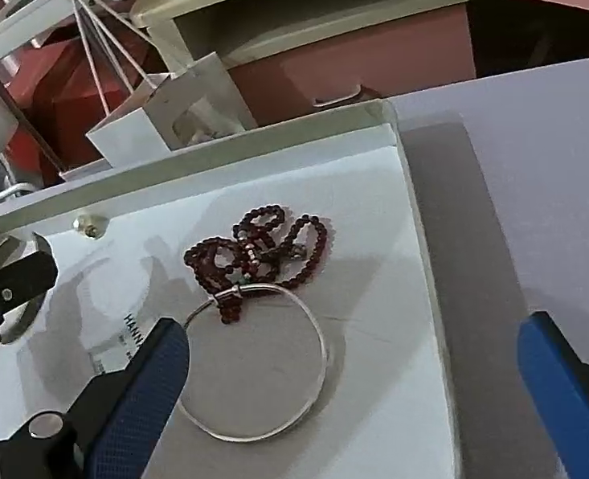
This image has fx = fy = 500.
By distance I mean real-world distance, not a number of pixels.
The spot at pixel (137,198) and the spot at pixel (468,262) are 8 in apart.
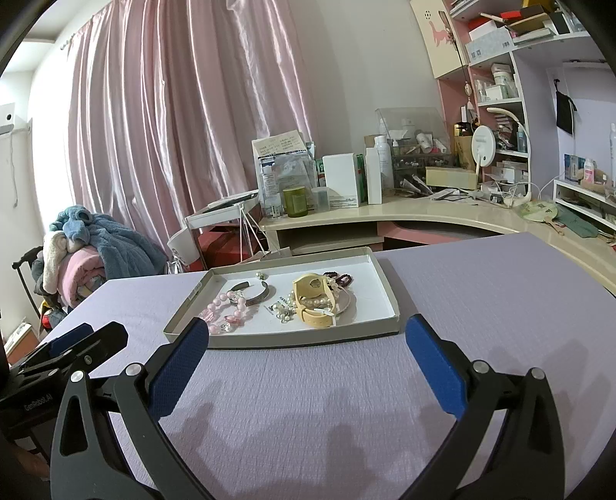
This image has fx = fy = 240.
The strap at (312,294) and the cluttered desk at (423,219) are 19 in apart.
